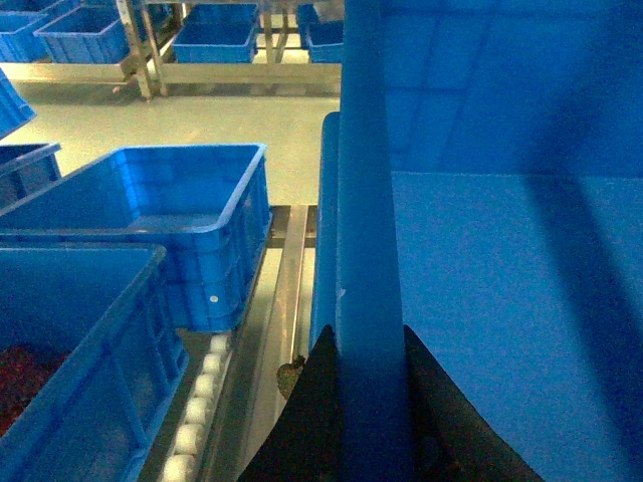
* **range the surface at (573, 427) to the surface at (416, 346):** 19.4 centimeters
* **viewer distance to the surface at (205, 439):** 43.7 centimeters
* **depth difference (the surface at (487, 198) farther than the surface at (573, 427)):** 8.1 centimeters
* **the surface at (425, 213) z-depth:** 29.9 centimeters
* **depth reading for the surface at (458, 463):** 6.2 centimeters
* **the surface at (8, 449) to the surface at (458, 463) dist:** 28.0 centimeters
